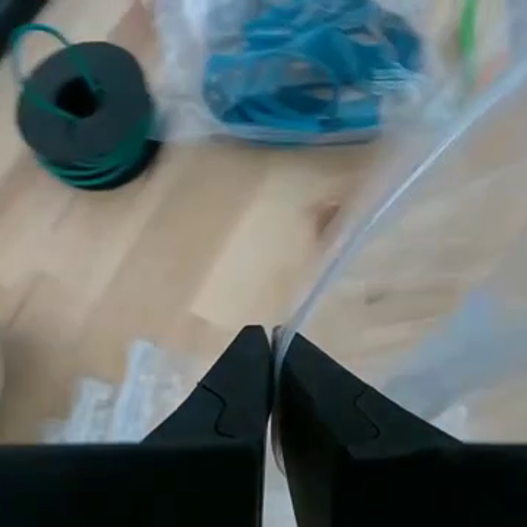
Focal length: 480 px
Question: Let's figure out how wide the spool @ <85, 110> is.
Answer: From the image, the width of the spool @ <85, 110> is estimated at 6.9 centimetres.

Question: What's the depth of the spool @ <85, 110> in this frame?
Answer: The distance between the lens and the spool @ <85, 110> is 24.1 centimetres.

